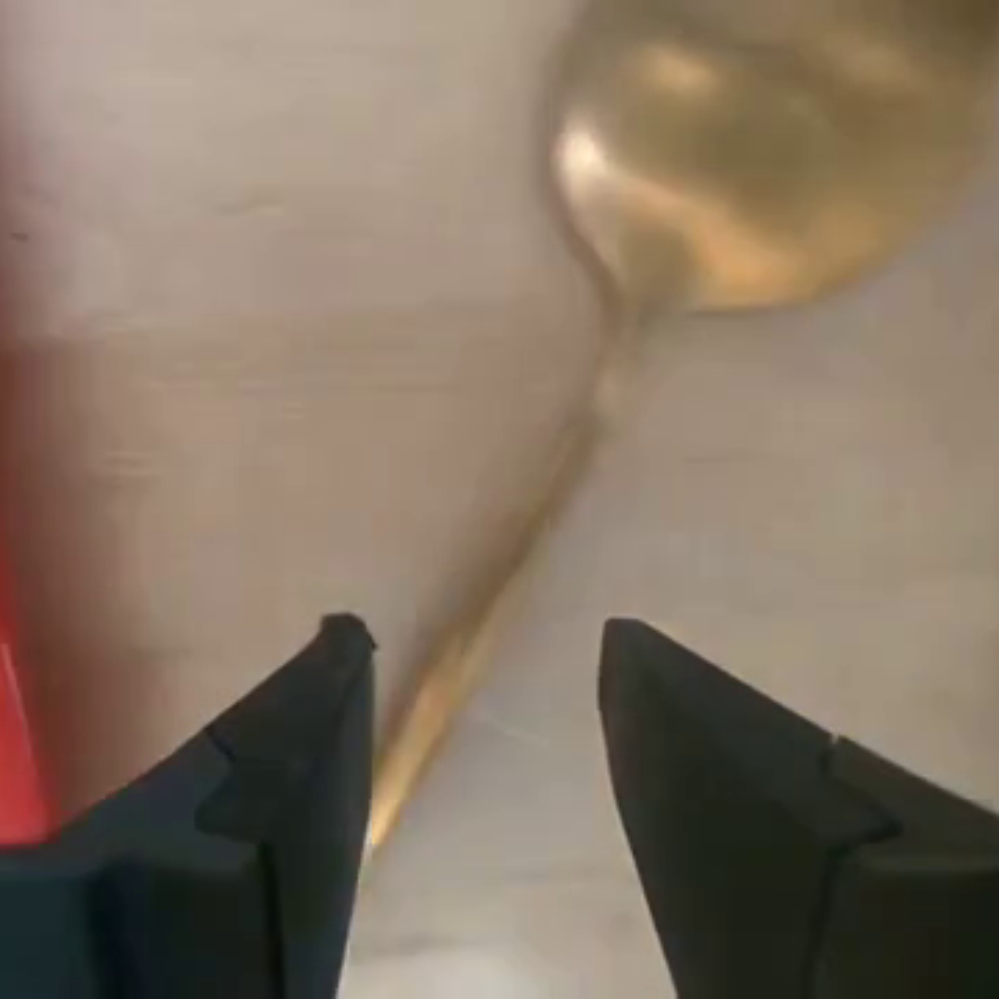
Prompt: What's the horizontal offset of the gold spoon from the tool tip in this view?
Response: Right by 1.6 inches

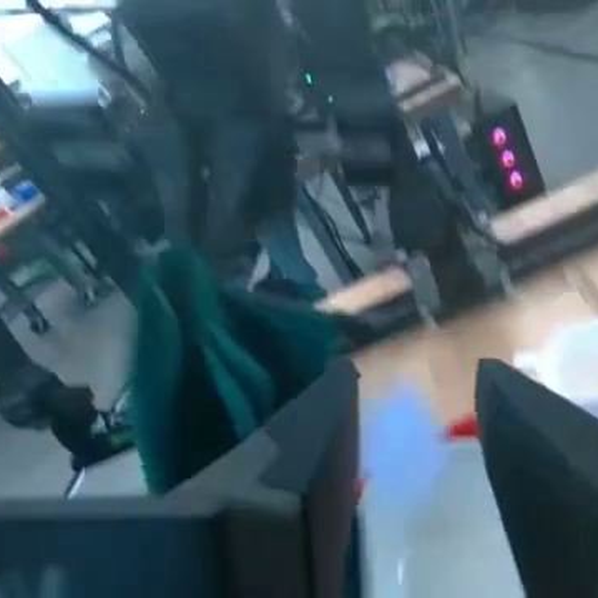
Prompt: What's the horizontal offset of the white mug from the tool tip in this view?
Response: Right by 6.1 inches

